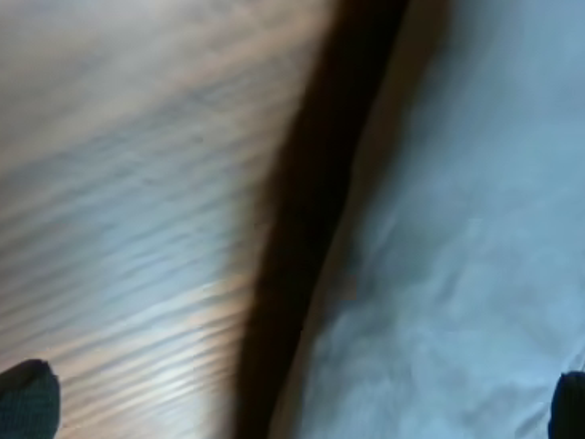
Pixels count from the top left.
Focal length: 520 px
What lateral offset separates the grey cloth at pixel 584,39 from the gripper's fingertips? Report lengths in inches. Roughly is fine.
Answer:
3 inches to the right
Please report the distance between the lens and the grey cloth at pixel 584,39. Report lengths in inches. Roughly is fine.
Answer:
Approximately 5 inches
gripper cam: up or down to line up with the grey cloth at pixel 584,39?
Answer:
Up
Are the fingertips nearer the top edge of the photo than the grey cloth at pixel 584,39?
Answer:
No
